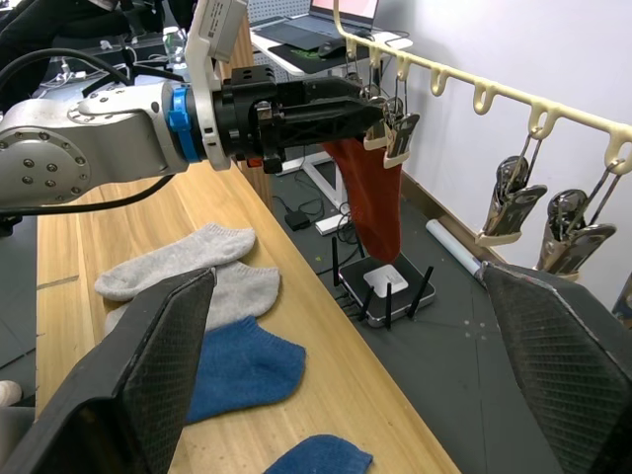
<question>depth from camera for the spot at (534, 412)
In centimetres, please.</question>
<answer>8.2 cm</answer>
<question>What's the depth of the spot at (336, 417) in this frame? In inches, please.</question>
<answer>12.6 in</answer>
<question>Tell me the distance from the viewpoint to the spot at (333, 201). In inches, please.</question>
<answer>60.8 in</answer>
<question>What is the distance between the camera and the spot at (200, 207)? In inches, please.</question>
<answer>21.2 in</answer>
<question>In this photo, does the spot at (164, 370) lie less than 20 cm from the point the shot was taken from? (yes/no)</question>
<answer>yes</answer>
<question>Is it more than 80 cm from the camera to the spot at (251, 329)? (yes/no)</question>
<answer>no</answer>
